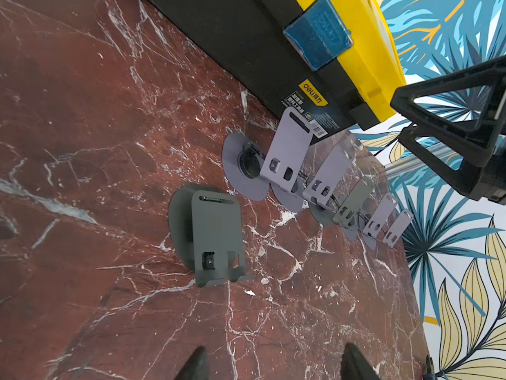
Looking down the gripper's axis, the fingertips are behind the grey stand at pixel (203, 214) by 16 centimeters.
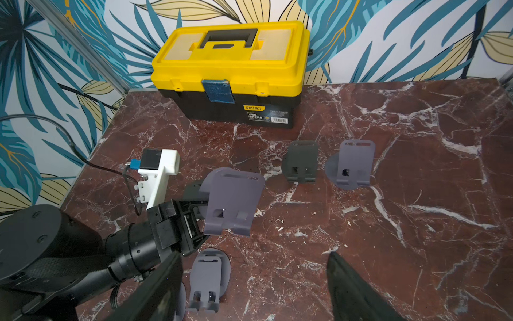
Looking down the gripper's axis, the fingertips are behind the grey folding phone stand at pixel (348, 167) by 25 centimeters.
